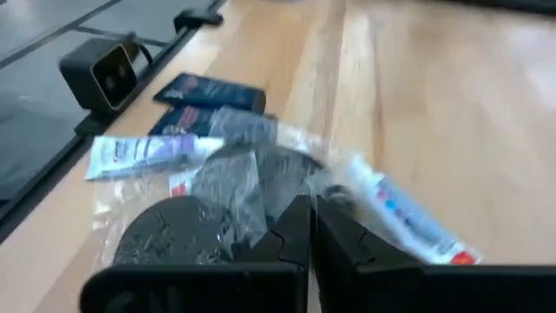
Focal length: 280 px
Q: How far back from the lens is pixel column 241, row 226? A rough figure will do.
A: 15 cm
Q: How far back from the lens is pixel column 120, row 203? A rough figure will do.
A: 19 cm
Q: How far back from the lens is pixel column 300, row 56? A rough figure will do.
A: 34 cm
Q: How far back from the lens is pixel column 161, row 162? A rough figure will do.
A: 20 cm
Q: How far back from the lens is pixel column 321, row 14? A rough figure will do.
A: 42 cm
